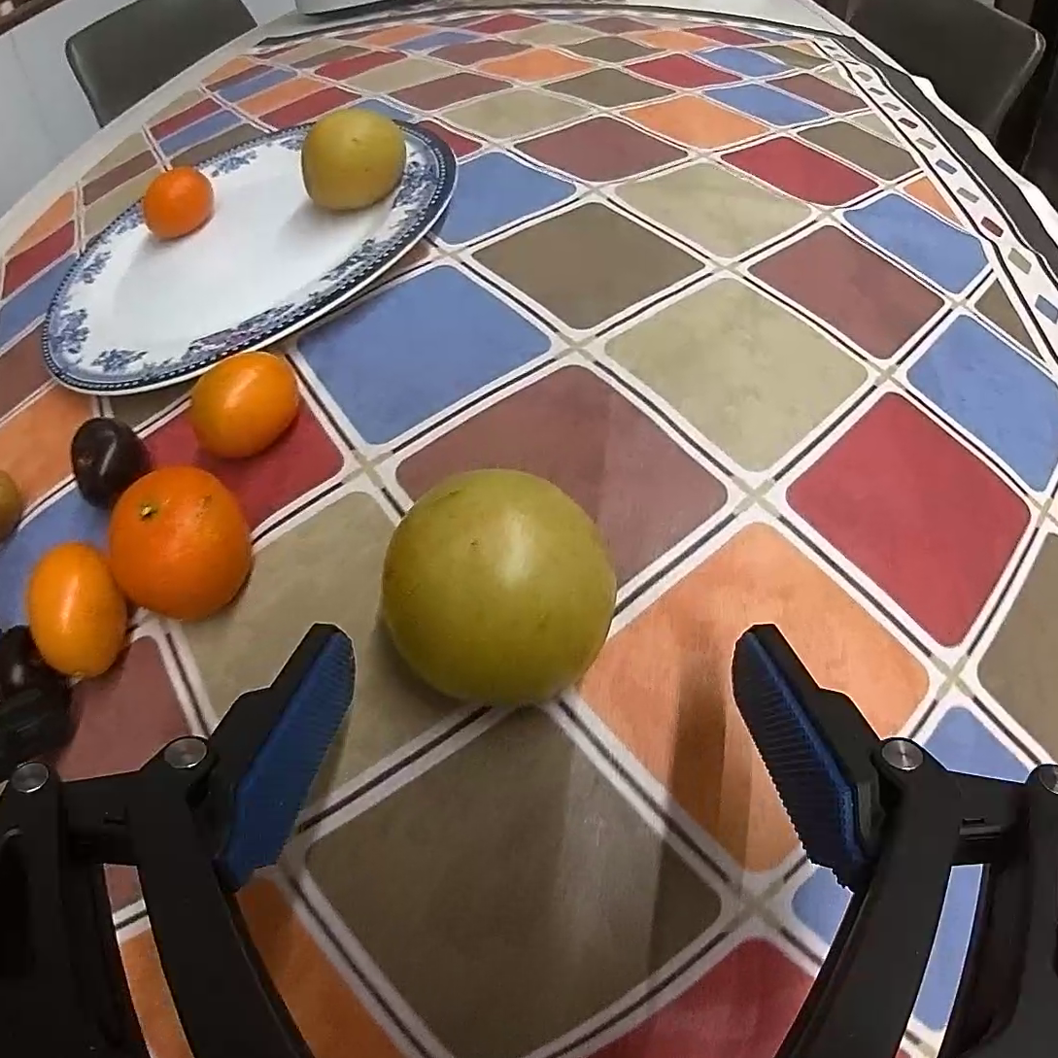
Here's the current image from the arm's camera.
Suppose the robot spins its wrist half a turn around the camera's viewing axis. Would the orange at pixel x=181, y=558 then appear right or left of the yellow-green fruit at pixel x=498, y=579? Right
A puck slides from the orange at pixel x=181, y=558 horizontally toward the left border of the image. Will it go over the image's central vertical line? No
